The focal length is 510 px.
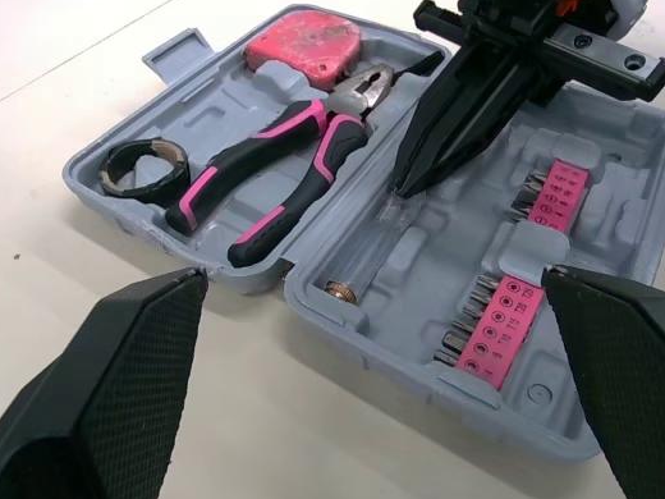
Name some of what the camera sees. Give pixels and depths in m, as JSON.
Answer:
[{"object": "pink tape measure", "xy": [307, 41], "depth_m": 0.308}, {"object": "black tape roll", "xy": [145, 166], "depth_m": 0.252}, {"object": "pink-handled pliers", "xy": [239, 168], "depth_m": 0.243}]

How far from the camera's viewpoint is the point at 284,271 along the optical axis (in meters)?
0.214

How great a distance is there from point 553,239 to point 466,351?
64 millimetres

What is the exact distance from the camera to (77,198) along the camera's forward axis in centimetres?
25.8

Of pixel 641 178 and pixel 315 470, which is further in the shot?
pixel 641 178

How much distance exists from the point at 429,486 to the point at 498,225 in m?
0.113

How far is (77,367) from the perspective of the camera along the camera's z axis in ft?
0.208

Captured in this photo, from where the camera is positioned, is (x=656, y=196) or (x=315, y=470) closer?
(x=315, y=470)

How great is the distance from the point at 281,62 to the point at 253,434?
21.3 cm

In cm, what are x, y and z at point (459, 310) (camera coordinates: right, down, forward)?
(5.0, 2.4, 19.8)

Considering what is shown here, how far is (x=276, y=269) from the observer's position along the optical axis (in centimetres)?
20.9

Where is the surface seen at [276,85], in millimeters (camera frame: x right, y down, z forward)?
(-32, -95, 290)

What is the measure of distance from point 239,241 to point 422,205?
8.2cm

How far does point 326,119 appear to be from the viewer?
27.0 cm

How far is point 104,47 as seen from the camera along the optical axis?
35.7 centimetres

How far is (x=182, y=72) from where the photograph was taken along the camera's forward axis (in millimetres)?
290

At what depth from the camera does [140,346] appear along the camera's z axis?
70 millimetres
